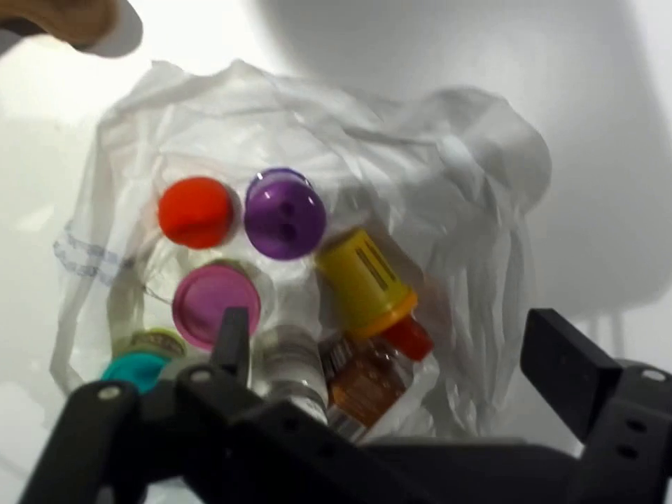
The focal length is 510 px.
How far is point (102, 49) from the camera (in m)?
0.306
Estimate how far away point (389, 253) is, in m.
0.333
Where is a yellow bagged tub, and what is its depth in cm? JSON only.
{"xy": [367, 279], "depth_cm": 30.6}
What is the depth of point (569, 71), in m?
0.323
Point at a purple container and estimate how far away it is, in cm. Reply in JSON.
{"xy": [285, 218], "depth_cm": 27.8}
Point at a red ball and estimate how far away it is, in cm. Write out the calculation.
Pixel: (194, 213)
Edges: (197, 176), (197, 249)
Apparent span = 249 - 176 = 73 px
Real span ~ 4.3 cm
Depth = focal length * real span / apparent span = 510 * 4.3 / 73 = 30.0 cm
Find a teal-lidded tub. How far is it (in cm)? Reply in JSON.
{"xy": [138, 372], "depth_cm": 29.8}
